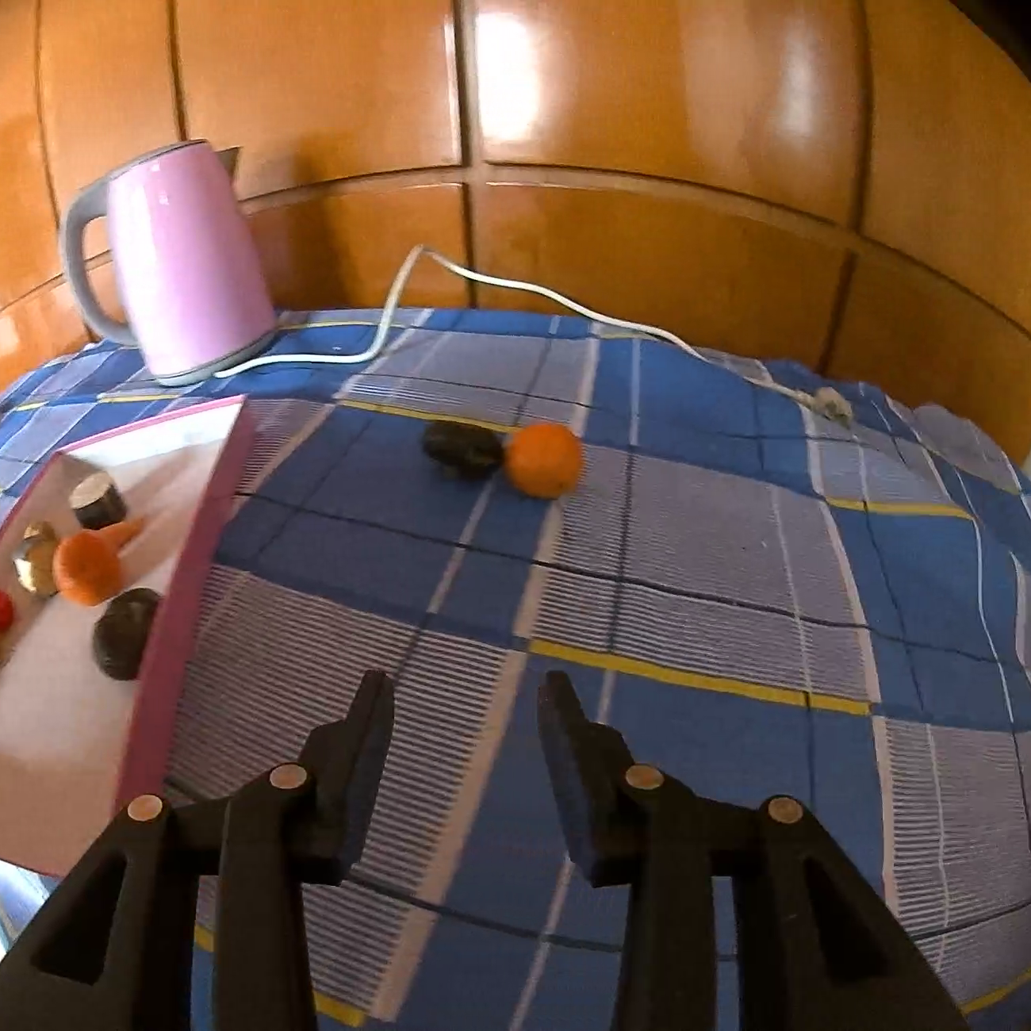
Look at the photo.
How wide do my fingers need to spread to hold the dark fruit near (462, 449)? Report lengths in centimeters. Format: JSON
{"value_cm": 2.8}
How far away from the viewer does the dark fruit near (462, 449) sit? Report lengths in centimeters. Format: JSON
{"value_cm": 25.0}
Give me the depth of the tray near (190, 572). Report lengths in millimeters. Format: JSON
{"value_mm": 197}
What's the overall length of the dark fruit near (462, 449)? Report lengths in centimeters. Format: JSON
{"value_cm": 4.5}
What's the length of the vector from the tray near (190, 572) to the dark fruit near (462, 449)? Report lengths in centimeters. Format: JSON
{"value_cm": 14.8}
